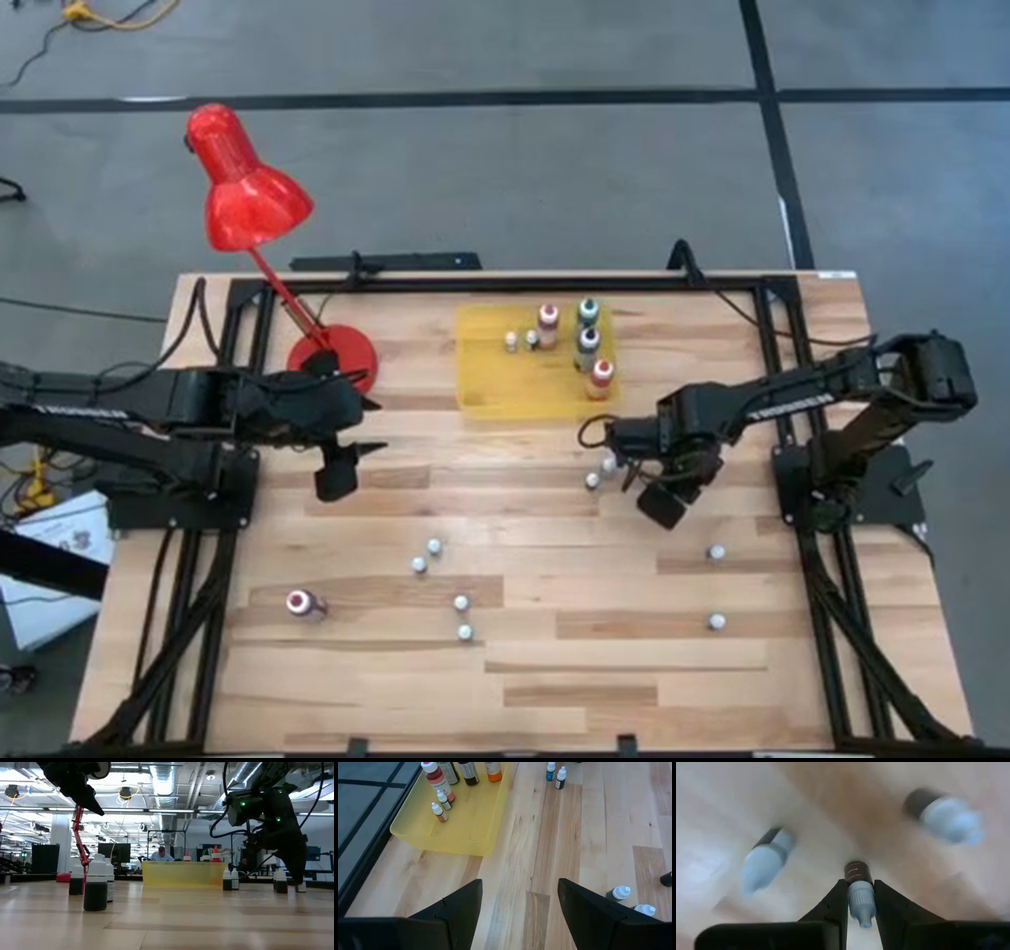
How much does the wrist need to advance for the fingertips to be even with the yellow tray at 466,827? Roughly is fine. Say it as you would aloud.
twenty-six centimetres

Hey, is the hand aimed at the yellow tray at 466,827 to within about 4 centimetres?
nope

